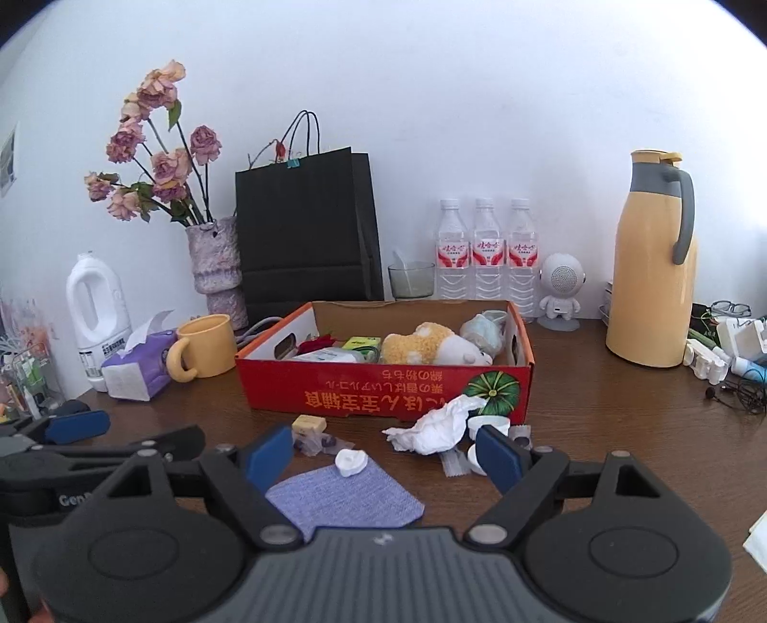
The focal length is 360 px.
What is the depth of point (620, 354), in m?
0.456
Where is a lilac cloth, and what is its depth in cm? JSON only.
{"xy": [345, 493], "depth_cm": 28.0}
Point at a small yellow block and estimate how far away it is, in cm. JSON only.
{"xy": [309, 422], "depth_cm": 36.9}
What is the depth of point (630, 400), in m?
0.357
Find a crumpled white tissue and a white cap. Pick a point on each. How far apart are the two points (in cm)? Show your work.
Crumpled white tissue: at (441, 423), depth ≈ 31.1 cm
White cap: at (351, 462), depth ≈ 30.4 cm
Offset across the image ≈ 8.7 cm
Depth offset = 31.1 - 30.4 = 0.7 cm
Distance = √(offset across the image² + depth offset²) = √(8.7² + 0.7²) = 8.7 cm
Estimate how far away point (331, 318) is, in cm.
59.6
